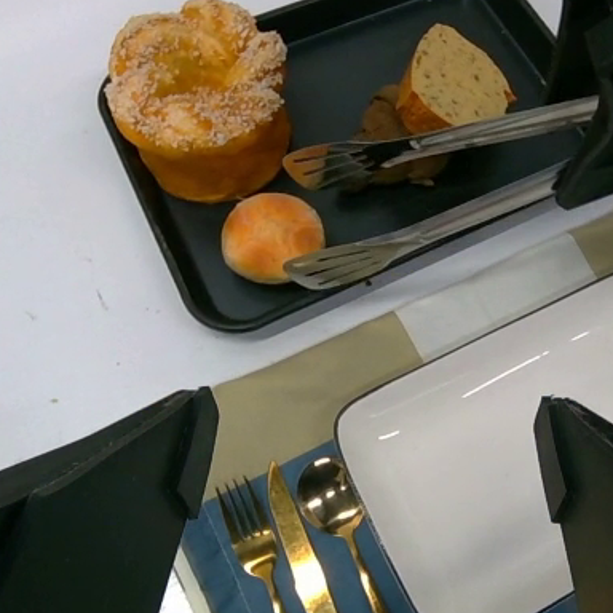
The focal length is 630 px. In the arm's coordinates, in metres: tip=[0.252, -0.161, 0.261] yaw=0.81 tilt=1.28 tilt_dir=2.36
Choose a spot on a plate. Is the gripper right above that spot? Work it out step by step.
Plate: at (438, 444)
Spot straight below the gripper: (360, 524)
Offset right in the image ≈ 0.046 m
Offset up in the image ≈ 0.048 m
Image right, in the arm's axes = (cos(yaw), sin(yaw)) = (cos(0.81), sin(0.81)) = (0.689, 0.724)
Image up, in the arm's axes = (-sin(yaw), cos(yaw)) = (-0.724, 0.689)
Move = offset right · image right + offset up · image up = 0.046 · (0.689, 0.724) + 0.048 · (-0.724, 0.689) = (-0.003, 0.066) m
Goal = tip + move = (0.252, -0.161) + (-0.003, 0.066) = (0.249, -0.095) m
Length of the move = √((-0.003)² + 0.066²) = 0.066 m
Lined up (within 0.02 m)? 0.066 ≥ 0.02, so no
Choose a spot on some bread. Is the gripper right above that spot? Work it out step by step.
Bread: at (272, 229)
Spot straight below the gripper: (360, 524)
Offset right in the image ≈ -0.062 m
Offset up in the image ≈ 0.178 m
Image right, in the arm's axes = (cos(yaw), sin(yaw)) = (cos(0.81), sin(0.81)) = (0.689, 0.724)
Image up, in the arm's axes = (-sin(yaw), cos(yaw)) = (-0.724, 0.689)
Move = offset right · image right + offset up · image up = -0.062 · (0.689, 0.724) + 0.178 · (-0.724, 0.689) = (-0.172, 0.078) m
Goal = tip + move = (0.252, -0.161) + (-0.172, 0.078) = (0.080, -0.083) m
Length of the move = √((-0.172)² + 0.078²) = 0.189 m
Lined up (within 0.02 m)? 0.189 ≥ 0.02, so no
